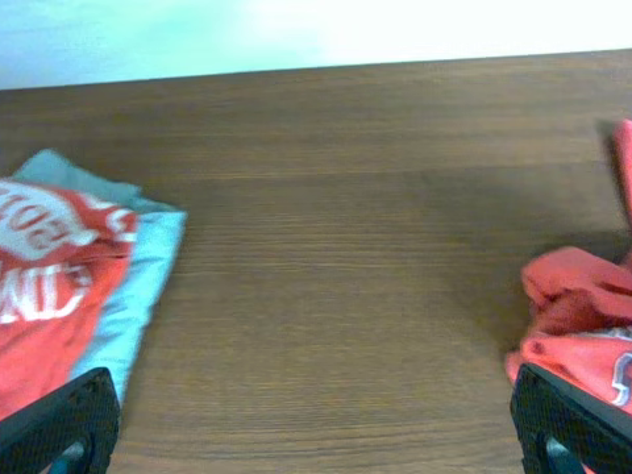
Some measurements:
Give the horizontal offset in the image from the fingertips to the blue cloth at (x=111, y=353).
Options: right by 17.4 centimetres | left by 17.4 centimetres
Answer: left by 17.4 centimetres
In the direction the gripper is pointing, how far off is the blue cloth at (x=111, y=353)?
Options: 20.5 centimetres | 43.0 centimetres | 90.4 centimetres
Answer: 20.5 centimetres
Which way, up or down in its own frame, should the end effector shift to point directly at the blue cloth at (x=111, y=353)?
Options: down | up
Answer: down
